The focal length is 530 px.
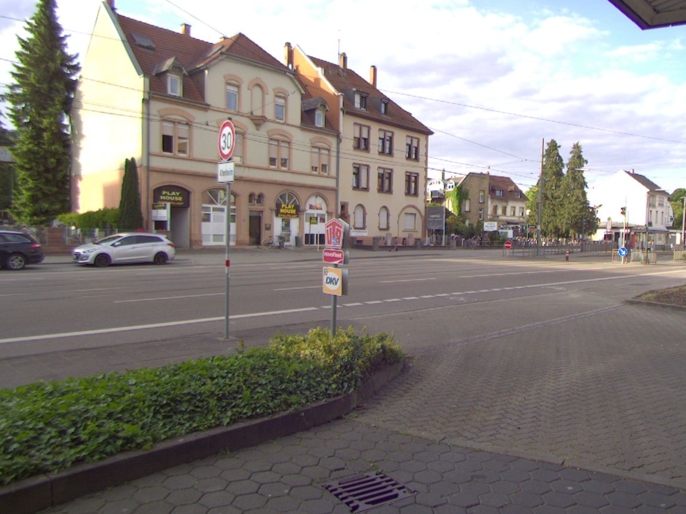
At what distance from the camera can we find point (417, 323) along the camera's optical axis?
10178mm

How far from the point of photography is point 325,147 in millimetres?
44262

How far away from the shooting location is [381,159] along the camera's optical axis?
48734 mm

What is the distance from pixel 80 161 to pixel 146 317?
35.1m

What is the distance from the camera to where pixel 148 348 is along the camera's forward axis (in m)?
7.72

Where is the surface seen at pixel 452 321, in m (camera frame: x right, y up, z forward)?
(2.18, -1.23, 10.32)

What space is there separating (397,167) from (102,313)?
136ft

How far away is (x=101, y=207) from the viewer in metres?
34.7

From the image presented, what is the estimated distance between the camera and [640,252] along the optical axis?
34507 mm

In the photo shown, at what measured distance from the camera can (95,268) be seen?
842 inches

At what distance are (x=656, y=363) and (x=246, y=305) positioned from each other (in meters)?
8.52

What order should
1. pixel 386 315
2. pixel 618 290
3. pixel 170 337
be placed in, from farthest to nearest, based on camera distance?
pixel 618 290
pixel 386 315
pixel 170 337

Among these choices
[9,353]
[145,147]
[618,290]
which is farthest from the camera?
[145,147]

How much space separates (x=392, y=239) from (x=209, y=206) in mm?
17450

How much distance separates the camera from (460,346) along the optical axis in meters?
8.04

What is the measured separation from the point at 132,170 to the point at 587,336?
30786 mm

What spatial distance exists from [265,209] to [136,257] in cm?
1502

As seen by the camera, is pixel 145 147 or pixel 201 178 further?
pixel 145 147

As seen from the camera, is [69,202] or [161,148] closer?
[161,148]

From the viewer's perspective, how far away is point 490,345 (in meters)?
8.13

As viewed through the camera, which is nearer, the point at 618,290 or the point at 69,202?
the point at 618,290

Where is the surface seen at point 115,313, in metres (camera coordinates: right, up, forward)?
(-4.52, -1.09, 11.23)

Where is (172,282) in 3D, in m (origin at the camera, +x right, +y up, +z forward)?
(-4.91, -0.72, 16.17)
